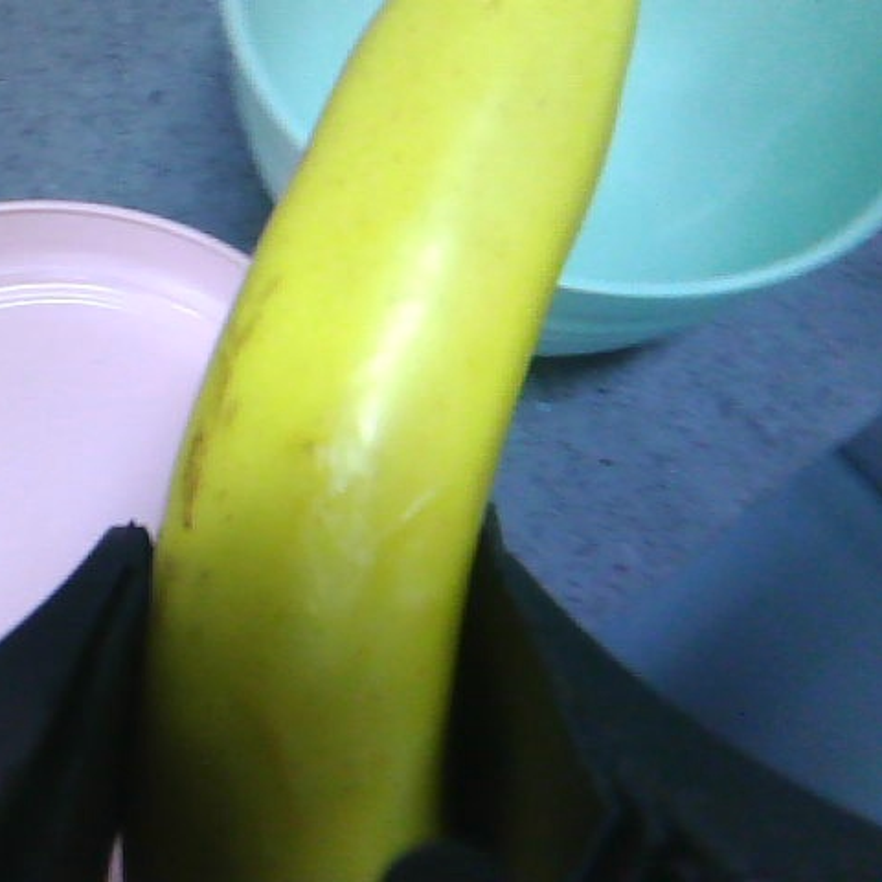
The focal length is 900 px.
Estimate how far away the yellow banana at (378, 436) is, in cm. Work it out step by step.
True size ≈ 3.7 cm
Edges: (203, 391), (495, 466)
Size in pixels = sqrt((495 - 203)^2 + (466 - 391)^2) = 301 px
Depth = focal length * true size / size in pixels = 900 * 3.7 / 301 = 11.1 cm
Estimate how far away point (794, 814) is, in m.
0.068
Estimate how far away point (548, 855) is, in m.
0.080
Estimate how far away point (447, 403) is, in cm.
10.6
